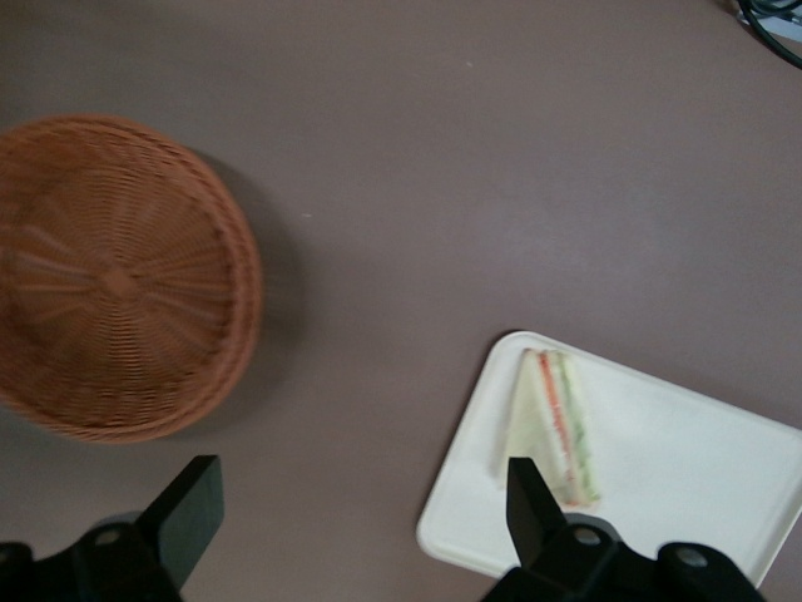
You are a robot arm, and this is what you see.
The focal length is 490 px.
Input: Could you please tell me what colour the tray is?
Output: The tray is white.
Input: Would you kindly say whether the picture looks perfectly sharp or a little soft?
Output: The picture looks a little soft and slightly blurry.
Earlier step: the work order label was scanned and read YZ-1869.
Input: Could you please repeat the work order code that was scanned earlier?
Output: The work order code scanned earlier was YZ-1869.
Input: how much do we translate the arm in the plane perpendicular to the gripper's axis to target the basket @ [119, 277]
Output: left 0.260 m / up 0.030 m
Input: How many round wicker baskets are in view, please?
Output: One wicker basket.
